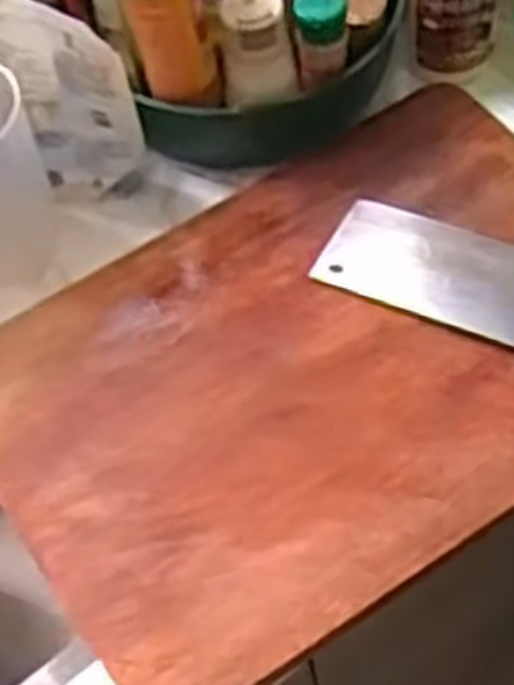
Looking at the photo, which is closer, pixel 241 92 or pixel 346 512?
pixel 346 512

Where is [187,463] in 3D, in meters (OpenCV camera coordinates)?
(-0.048, 0.084, 0.767)

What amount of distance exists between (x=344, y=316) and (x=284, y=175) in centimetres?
14.5

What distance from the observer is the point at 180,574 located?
0.720 metres

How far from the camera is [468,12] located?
0.922m

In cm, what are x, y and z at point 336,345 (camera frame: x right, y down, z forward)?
(5.8, 0.3, 80.5)

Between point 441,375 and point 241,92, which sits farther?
point 241,92

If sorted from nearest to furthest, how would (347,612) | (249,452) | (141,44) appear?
1. (347,612)
2. (249,452)
3. (141,44)

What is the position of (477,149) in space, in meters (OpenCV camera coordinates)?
(0.175, -0.151, 0.895)

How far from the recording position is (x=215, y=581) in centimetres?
71.6

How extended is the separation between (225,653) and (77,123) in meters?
0.428

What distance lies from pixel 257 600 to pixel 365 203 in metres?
0.334

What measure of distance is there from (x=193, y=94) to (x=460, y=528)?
0.400 meters

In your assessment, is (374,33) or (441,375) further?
(374,33)

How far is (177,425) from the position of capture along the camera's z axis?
30.80 inches

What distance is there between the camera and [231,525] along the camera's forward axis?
739 millimetres

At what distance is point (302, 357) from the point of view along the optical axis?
803 millimetres

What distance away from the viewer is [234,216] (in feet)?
2.877

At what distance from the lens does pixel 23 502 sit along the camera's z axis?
2.496 feet

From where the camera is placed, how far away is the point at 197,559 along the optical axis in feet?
2.380

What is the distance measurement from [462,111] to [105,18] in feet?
0.942

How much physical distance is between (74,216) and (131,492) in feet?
0.859

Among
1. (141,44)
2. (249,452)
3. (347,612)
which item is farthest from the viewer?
(141,44)
